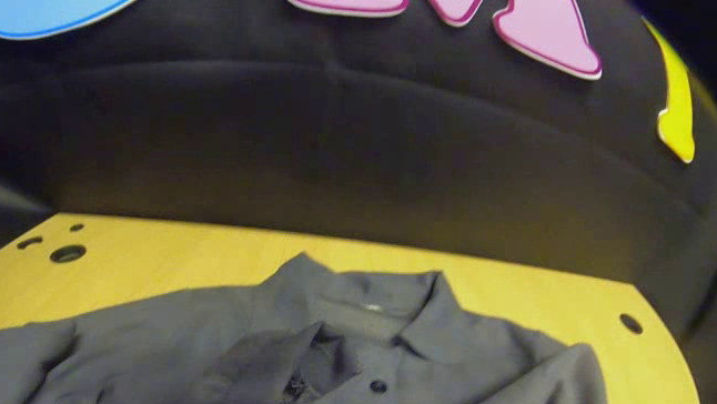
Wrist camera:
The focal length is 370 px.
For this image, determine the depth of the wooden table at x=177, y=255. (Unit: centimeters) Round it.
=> Estimated at 40 cm.
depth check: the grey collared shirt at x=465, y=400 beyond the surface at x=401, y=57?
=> Nope.
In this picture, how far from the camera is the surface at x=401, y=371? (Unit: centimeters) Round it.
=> Around 28 cm.
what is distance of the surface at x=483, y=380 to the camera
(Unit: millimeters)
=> Estimated at 269 mm.
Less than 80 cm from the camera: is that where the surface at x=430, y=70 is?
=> Yep.
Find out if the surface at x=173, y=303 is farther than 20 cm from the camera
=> Yep.
